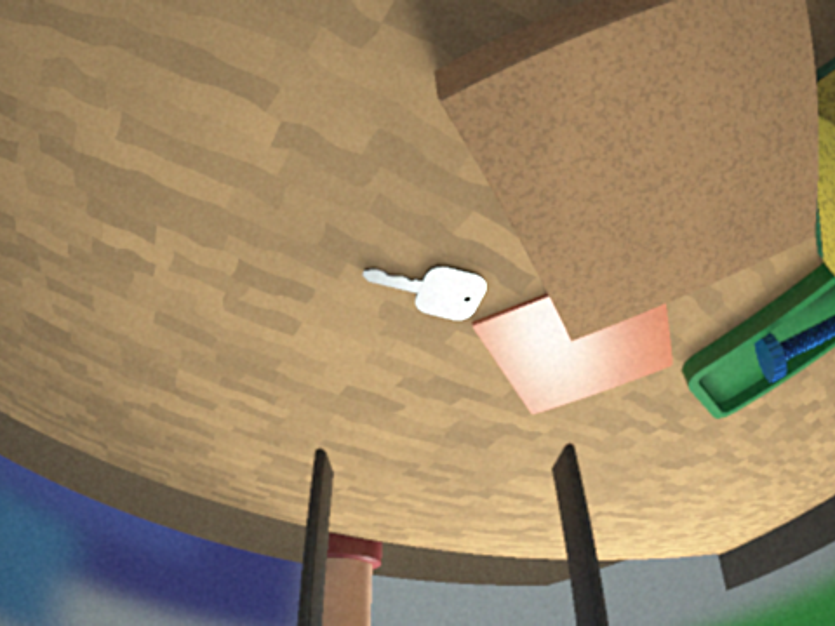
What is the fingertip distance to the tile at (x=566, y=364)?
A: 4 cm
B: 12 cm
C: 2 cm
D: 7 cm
B: 12 cm
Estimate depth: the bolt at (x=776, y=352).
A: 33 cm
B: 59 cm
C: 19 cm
C: 19 cm
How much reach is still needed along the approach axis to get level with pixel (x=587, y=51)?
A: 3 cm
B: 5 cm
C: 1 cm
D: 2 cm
B: 5 cm
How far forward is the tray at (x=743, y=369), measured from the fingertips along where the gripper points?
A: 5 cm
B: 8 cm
B: 8 cm
